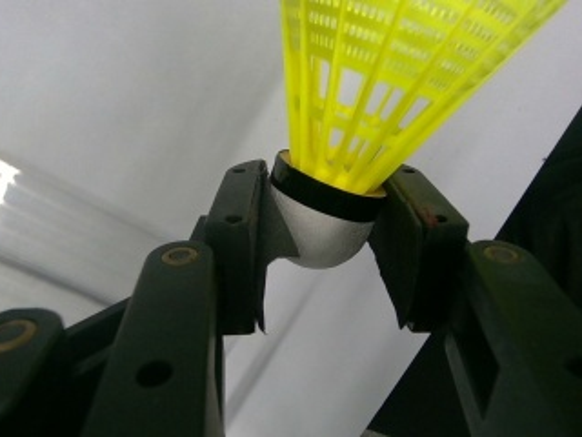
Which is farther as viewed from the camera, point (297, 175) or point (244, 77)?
point (244, 77)

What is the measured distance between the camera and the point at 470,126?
0.19 metres

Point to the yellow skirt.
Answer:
(388,73)

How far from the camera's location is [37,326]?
0.06 meters

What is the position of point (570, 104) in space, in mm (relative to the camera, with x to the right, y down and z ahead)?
(143, -58, 197)

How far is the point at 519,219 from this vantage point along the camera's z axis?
290mm

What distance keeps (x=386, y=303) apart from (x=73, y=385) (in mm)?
173

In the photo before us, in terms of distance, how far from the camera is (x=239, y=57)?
176mm

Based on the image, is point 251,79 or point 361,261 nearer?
point 251,79

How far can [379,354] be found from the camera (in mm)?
216

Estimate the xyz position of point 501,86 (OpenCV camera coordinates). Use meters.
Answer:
(0.104, -0.065, 0.191)

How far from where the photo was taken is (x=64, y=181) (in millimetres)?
179

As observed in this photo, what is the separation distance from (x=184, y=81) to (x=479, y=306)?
0.504 ft

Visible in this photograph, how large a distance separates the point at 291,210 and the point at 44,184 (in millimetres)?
139

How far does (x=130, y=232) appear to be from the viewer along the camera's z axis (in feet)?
0.61

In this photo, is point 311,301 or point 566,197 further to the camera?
point 566,197

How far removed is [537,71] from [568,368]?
187 millimetres

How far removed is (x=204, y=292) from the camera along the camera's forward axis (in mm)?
67
